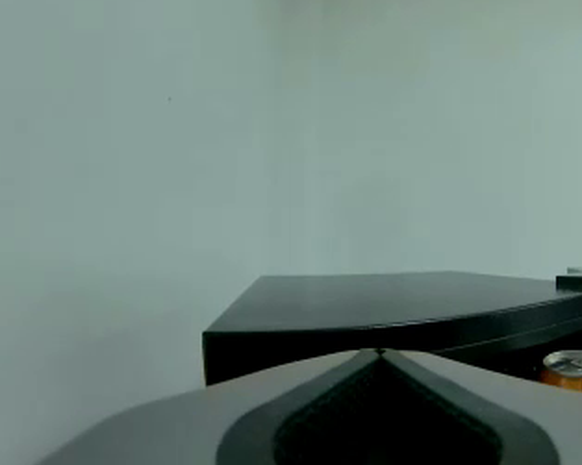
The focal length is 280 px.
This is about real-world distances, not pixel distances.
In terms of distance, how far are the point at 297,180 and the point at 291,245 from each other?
0.234 metres

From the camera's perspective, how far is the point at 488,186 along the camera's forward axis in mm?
770

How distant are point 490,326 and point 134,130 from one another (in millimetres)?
654

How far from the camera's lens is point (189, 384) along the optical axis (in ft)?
2.170

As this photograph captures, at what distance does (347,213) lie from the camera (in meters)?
0.976

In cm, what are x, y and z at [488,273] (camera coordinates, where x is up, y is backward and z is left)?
(-15.2, -77.2, -64.2)

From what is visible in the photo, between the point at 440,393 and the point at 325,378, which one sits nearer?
the point at 440,393

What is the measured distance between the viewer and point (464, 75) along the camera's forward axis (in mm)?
791

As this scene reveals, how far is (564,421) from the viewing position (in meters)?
0.040

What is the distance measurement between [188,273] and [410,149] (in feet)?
2.586

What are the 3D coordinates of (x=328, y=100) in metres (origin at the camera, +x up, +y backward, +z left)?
(0.509, -1.008, -0.129)

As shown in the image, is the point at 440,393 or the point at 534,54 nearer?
the point at 440,393

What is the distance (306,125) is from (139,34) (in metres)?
0.632

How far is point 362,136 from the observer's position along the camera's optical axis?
0.953 m

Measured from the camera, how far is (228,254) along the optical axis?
0.829 m

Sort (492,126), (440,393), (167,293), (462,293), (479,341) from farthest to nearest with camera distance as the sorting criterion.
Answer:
(492,126), (167,293), (462,293), (479,341), (440,393)

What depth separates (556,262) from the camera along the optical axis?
66.6 cm
